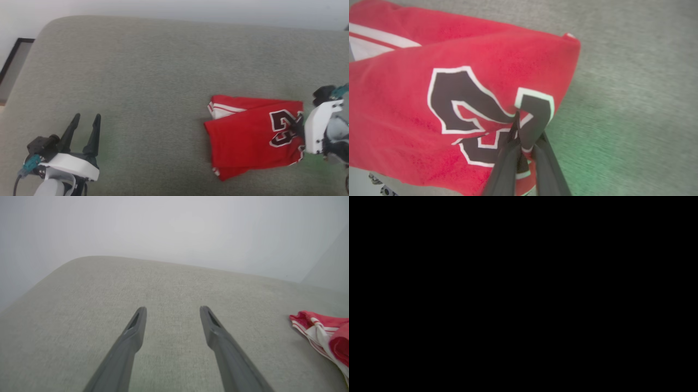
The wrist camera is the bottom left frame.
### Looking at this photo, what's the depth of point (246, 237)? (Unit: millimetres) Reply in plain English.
Roughly 545 millimetres.

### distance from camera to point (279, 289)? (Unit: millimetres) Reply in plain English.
Its depth is about 349 millimetres.

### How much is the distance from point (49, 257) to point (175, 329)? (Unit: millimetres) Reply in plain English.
I get 691 millimetres.

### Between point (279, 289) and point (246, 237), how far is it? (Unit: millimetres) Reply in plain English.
About 290 millimetres, straight-line.

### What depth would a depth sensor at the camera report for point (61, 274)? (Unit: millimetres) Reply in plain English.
Around 318 millimetres.

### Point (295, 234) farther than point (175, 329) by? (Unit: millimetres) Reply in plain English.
It's 329 millimetres deeper.

